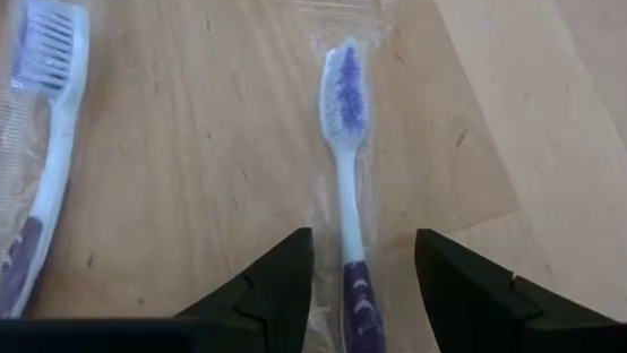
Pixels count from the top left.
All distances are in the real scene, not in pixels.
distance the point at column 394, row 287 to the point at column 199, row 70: 8.9 centimeters
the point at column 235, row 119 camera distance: 11.2 centimeters
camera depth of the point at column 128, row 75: 11.3 centimeters
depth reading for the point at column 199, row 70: 11.5 centimeters
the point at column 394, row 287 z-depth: 10.6 centimeters
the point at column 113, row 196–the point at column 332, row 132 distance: 6.6 centimeters
